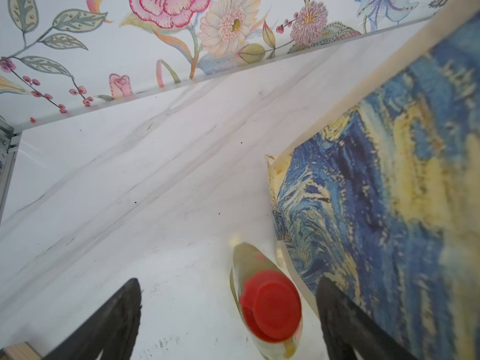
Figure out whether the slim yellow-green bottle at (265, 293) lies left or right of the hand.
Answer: My answer: right.
